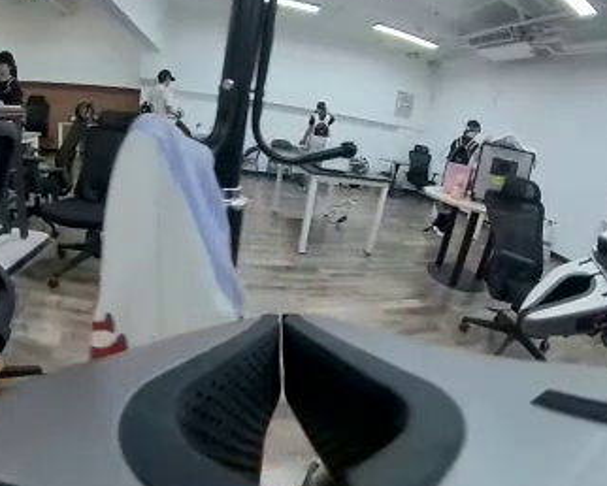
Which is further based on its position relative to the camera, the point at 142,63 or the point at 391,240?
the point at 142,63

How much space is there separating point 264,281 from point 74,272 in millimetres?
1281

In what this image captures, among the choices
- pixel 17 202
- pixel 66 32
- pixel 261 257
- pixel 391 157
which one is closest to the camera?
pixel 17 202

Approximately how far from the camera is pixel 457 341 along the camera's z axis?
168.4 centimetres

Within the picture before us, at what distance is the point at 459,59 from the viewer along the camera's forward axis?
459.0 centimetres

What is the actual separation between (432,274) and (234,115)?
2624 millimetres

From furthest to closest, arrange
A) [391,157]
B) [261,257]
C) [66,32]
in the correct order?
1. [391,157]
2. [66,32]
3. [261,257]

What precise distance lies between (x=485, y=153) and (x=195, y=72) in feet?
14.923

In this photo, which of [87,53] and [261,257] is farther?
[87,53]

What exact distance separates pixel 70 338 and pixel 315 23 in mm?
5632

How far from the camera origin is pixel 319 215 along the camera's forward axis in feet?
11.944

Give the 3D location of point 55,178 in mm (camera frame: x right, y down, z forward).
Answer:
(-1958, -430, 1719)

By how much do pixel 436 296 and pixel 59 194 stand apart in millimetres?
3096

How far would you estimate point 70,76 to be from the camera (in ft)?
11.321

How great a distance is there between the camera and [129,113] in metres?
1.745

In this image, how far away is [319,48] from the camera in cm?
443.7

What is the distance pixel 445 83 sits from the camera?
4.970 m

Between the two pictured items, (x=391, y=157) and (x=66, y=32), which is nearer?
(x=66, y=32)

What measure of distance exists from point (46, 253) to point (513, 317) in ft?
10.933

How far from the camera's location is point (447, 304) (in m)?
2.099

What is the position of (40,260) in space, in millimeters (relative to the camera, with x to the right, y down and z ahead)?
(-1751, 210, 1482)

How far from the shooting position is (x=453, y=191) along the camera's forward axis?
7.118ft

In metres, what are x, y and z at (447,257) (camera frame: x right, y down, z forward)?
(1.536, 0.189, 2.940)
